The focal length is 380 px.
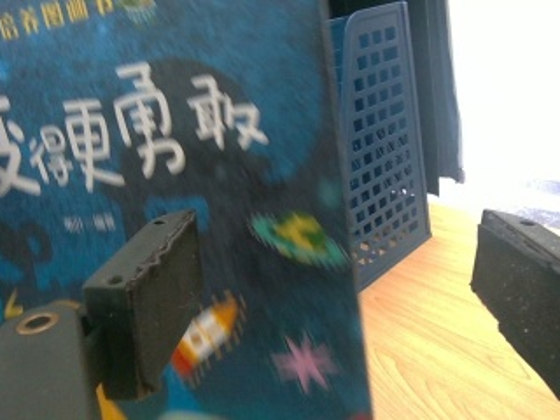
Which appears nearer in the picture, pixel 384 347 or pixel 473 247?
pixel 384 347

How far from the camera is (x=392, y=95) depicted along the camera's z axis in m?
0.382

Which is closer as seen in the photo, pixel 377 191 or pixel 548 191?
pixel 377 191

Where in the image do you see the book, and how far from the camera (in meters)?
(133, 175), 0.137 meters

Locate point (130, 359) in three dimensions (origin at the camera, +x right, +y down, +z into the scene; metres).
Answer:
(-0.026, 0.026, 0.068)

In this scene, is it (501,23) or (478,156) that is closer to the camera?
(501,23)

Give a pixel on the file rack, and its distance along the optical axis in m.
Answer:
[380, 147], 0.391 m

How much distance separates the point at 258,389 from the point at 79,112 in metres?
0.118

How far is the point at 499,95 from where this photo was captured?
1.597 metres

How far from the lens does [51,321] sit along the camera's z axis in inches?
2.50

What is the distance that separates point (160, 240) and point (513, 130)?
6.292 feet

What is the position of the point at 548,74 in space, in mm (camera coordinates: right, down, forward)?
(1078, -545, 1448)

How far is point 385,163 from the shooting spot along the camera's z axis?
1.326ft

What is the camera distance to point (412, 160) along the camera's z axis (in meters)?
0.422

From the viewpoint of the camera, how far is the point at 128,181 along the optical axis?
13.8cm

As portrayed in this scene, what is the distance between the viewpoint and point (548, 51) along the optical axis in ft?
4.664

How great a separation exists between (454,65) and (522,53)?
0.860 ft

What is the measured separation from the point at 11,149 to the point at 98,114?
0.123 feet

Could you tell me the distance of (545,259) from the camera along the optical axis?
0.067 meters
